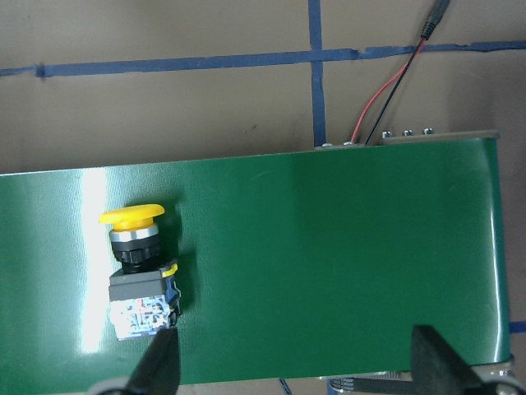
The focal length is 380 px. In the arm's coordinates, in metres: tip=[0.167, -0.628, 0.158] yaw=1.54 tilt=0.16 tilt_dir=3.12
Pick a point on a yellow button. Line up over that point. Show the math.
Yellow button: at (140, 271)
Spot straight below the gripper: (283, 290)
Gap right in the image ≈ -0.091 m
Gap up in the image ≈ 0.016 m
Image right, in the arm's axes = (cos(yaw), sin(yaw)) = (cos(1.54), sin(1.54)) = (0.031, 1.000)
Image up, in the arm's axes = (-sin(yaw), cos(yaw)) = (-1.000, 0.031)
Move = gap right × image right + gap up × image up = -0.091 × (0.031, 1.000) + 0.016 × (-1.000, 0.031) = (-0.019, -0.091) m
Target = tip + move = (0.167, -0.628) + (-0.019, -0.091) = (0.148, -0.719) m
Length of the move = √((-0.019)² + (-0.091)²) = 0.093 m
Lined up already (within 0.02 m)? 0.093 ≥ 0.02, so no
